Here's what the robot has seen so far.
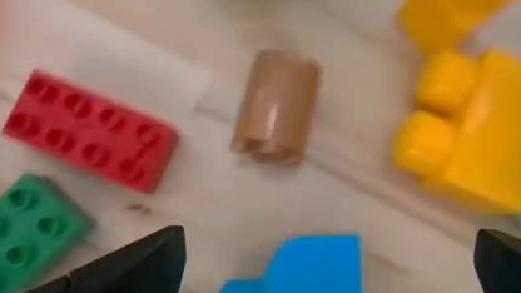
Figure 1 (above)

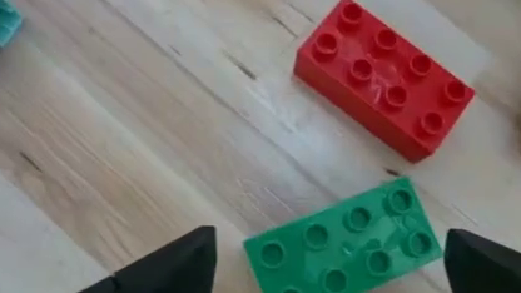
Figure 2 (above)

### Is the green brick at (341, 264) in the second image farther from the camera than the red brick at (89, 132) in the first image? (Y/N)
N.

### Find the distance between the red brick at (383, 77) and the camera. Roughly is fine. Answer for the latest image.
About 6 inches.

